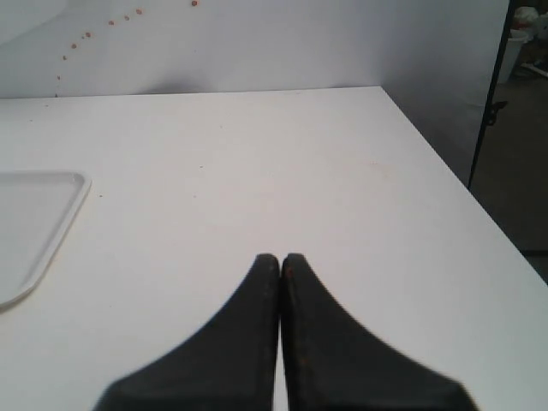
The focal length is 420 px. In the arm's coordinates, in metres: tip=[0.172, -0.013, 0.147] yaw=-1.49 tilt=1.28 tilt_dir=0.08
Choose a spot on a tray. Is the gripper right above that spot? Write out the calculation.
Tray: pixel (34, 226)
Where the gripper would land: below the image
Gap right in the image ≈ -0.228 m
Gap up in the image ≈ 0.233 m
Image right, in the arm's axes = (cos(yaw), sin(yaw)) = (cos(-1.49), sin(-1.49)) = (0.081, -0.997)
Image up, in the arm's axes = (-sin(yaw), cos(yaw)) = (0.997, 0.081)
Move = gap right · image right + gap up · image up = -0.228 · (0.081, -0.997) + 0.233 · (0.997, 0.081) = (0.214, 0.246) m
Target = tip + move = (0.172, -0.013) + (0.214, 0.246) = (0.386, 0.233) m
Length of the move = √(0.214² + 0.246²) = 0.326 m
Lined up (within 0.02 m)? 0.326 ≥ 0.02, so no
